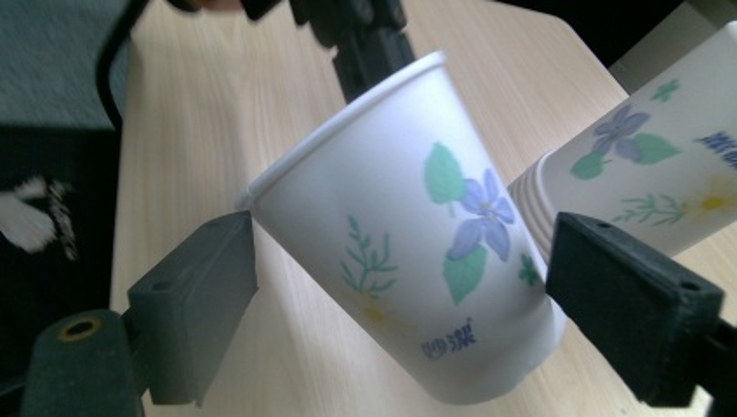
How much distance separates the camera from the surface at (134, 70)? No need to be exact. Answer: 27cm
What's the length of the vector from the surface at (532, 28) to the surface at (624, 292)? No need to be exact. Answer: 59cm
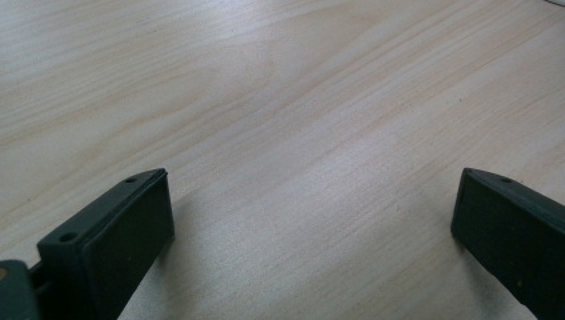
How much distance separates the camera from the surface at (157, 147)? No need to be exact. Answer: 12cm
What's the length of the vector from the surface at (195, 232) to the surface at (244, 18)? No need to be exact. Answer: 11cm
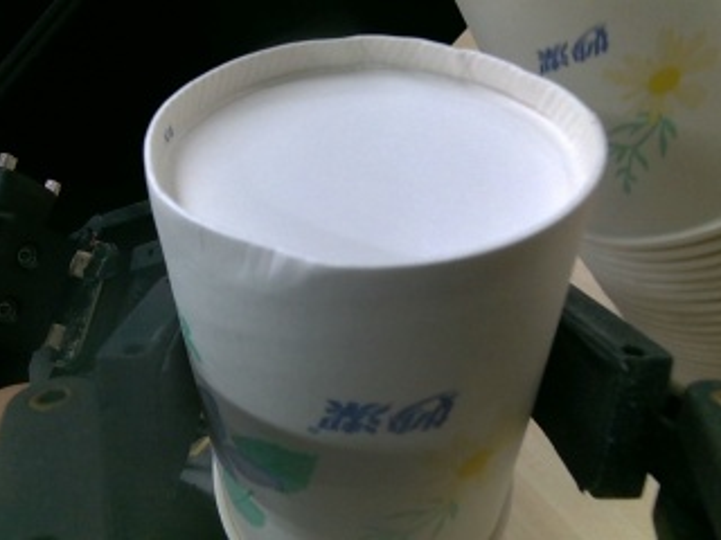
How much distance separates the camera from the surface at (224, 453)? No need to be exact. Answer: 7cm
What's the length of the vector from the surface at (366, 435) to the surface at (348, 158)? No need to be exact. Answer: 4cm
